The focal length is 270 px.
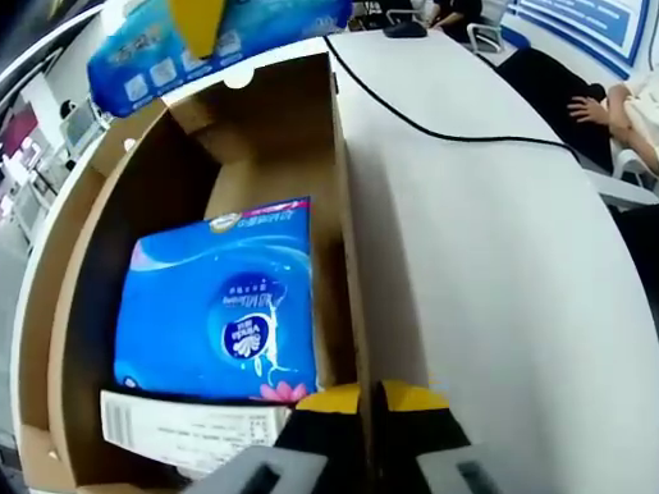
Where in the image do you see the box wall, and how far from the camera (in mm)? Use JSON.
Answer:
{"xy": [339, 273], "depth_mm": 171}

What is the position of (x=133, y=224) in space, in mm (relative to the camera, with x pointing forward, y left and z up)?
(160, 146, 19)

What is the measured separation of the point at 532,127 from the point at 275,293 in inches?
13.20

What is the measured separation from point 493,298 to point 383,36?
2.007 ft

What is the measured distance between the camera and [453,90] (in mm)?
289

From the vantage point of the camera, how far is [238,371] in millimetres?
96

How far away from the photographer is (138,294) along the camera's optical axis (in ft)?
0.412

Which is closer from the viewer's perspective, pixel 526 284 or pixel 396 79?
pixel 526 284

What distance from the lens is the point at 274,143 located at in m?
0.247

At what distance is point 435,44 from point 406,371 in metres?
0.602

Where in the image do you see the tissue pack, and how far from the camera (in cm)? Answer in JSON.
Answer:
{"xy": [219, 306], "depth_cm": 11.0}

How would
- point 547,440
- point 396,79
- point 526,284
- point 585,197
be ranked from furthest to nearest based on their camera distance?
point 396,79
point 585,197
point 526,284
point 547,440

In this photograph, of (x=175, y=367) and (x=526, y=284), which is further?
(x=526, y=284)

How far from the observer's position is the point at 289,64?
179mm

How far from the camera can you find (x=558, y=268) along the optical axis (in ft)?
0.479

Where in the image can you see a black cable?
[452,137]

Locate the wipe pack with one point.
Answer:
[238,12]

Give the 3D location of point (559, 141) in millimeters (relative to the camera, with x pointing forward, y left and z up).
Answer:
(215, -267, 135)

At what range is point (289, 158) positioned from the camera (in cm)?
24.6

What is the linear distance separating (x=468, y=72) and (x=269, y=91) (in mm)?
332

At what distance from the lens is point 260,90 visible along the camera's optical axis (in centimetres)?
19.5
